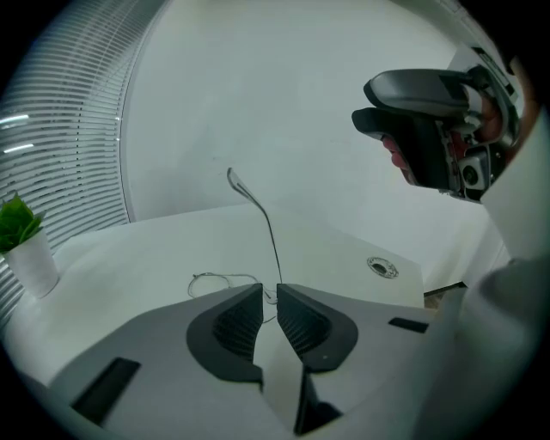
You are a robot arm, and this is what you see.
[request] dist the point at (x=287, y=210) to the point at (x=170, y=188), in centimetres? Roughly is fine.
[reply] 71 cm
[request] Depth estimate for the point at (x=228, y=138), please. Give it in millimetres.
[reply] 565 mm
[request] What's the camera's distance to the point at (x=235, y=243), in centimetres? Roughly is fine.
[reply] 28 cm
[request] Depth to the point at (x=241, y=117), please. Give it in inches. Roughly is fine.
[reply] 20 in
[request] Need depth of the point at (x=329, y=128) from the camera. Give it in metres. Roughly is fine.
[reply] 0.49 m
